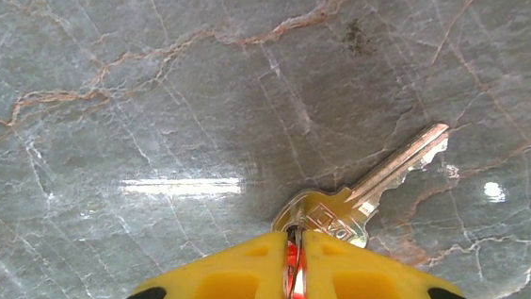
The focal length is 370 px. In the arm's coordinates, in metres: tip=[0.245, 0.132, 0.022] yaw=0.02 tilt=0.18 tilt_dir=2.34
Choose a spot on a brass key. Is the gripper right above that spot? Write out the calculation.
Brass key: pixel (371, 185)
Where the gripper would land: (299, 230)
Gap right in the picture: about 0.018 m
Gap up in the picture: about 0.014 m
Picture right, in the arm's axes = (cos(yaw), sin(yaw)) = (cos(0.02), sin(0.02)) = (1.000, 0.020)
Picture up, in the arm's axes = (-sin(yaw), cos(yaw)) = (-0.020, 1.000)
Move = gap right * picture right + gap up * picture up = 0.018 * (1.000, 0.020) + 0.014 * (-0.020, 1.000) = (0.018, 0.014) m
Goal = tip + move = (0.245, 0.132) + (0.018, 0.014) = (0.263, 0.146) m
Distance to move = sqrt(0.018^2 + 0.014^2) = 0.023 m
Lined up (within 0.02 m)? 0.023 >= 0.02, so no
